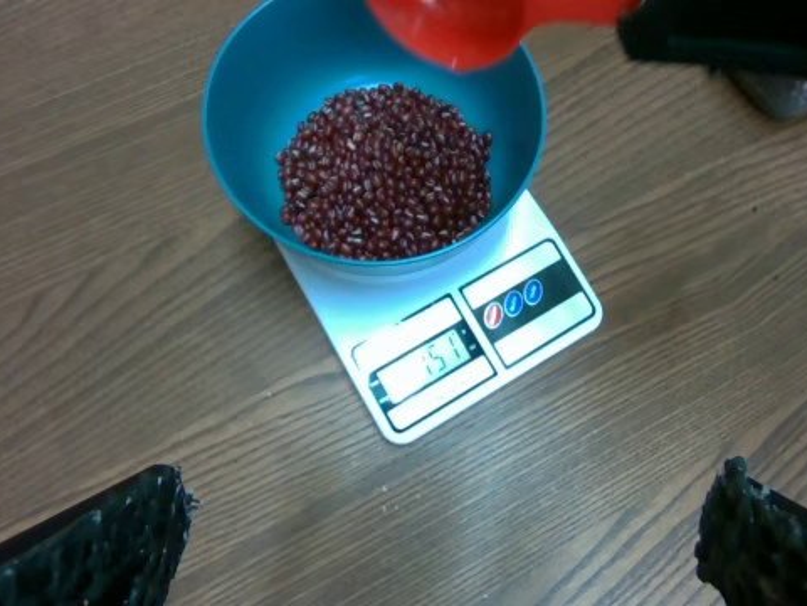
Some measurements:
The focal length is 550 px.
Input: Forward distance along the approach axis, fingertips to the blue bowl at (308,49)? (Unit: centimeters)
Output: 27 centimeters
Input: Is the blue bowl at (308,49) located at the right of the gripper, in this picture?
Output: no
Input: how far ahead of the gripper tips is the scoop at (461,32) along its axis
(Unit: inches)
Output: 6 inches
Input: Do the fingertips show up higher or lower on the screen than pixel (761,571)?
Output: higher
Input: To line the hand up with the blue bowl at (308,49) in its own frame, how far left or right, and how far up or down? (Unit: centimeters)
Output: 8 centimeters left, 7 centimeters up
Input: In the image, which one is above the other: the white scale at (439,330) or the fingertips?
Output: the white scale at (439,330)
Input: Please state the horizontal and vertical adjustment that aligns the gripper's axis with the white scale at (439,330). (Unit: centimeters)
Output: 1 centimeter left, 8 centimeters down
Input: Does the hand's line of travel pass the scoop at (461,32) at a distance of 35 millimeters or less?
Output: no
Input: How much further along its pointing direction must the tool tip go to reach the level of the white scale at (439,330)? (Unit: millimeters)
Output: 211 millimeters
